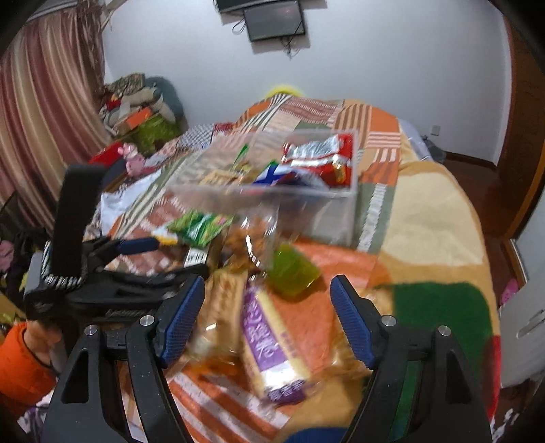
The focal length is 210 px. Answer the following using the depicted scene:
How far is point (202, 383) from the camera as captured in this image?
0.450ft

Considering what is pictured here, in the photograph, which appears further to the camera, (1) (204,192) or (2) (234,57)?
(2) (234,57)

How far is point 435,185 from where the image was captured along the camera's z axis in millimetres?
236

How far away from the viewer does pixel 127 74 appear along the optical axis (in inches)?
51.38

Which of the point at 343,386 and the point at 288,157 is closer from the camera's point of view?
the point at 343,386

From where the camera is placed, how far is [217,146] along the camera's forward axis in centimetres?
36.3

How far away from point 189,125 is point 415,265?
1.986 meters

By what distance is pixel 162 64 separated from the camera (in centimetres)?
125.6

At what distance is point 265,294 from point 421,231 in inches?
8.15

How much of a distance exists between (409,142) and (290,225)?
1.730 feet

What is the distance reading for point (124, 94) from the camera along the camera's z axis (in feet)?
4.251

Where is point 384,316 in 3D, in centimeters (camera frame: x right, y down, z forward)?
(5.0, 3.8, 7.3)

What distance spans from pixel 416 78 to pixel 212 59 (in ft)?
5.106

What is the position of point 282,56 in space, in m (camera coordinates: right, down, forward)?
(0.118, -1.211, 1.135)

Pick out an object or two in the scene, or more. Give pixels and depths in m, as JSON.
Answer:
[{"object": "purple-label pack", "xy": [269, 344], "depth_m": 0.140}]

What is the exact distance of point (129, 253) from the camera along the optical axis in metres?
0.198

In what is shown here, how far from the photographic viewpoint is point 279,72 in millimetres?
1236

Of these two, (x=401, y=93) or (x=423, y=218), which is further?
(x=401, y=93)
